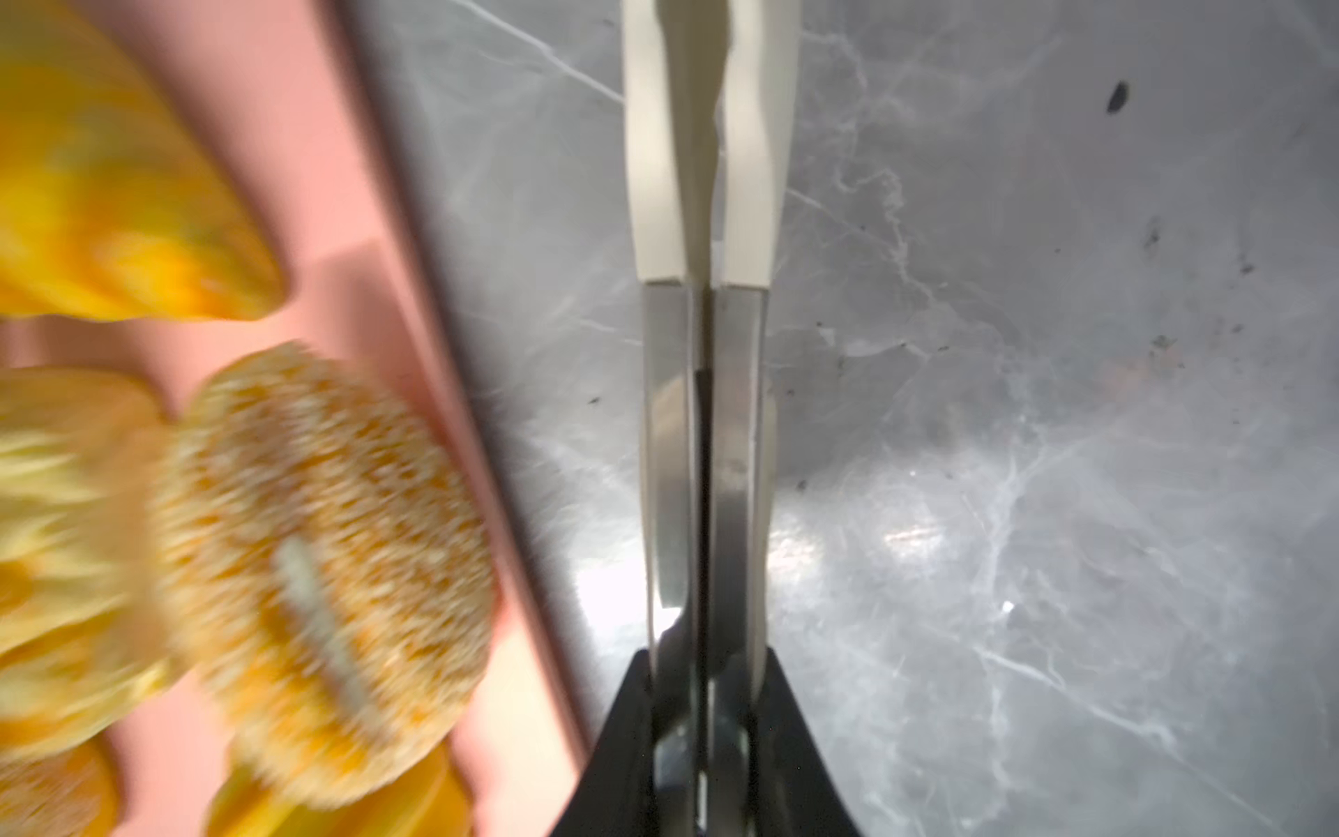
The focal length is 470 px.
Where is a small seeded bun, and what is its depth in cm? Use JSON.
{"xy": [328, 588], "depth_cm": 10.0}
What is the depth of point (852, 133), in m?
0.115
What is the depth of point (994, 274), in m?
0.117
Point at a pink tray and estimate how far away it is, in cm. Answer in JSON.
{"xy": [248, 65], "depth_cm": 12.8}
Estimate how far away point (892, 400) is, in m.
0.126
